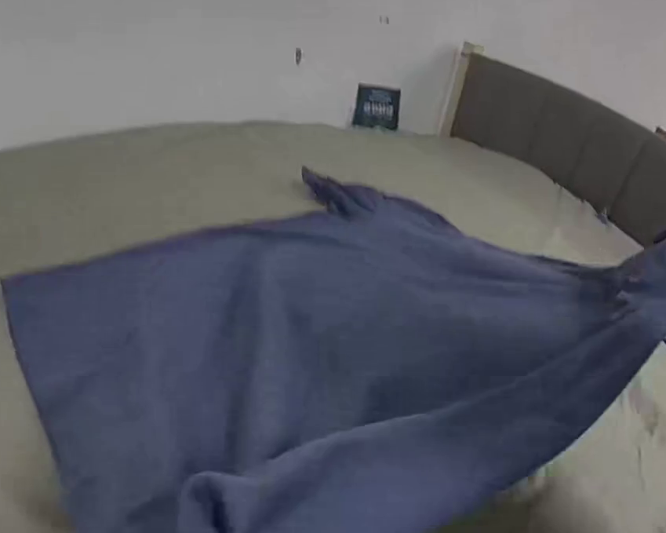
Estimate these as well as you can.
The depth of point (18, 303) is 36.9 centimeters.
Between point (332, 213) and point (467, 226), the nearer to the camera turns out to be point (332, 213).
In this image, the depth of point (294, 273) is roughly 48.0 centimeters.
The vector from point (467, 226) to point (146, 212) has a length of 51.4 centimeters.
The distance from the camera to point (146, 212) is 58.4 centimeters.
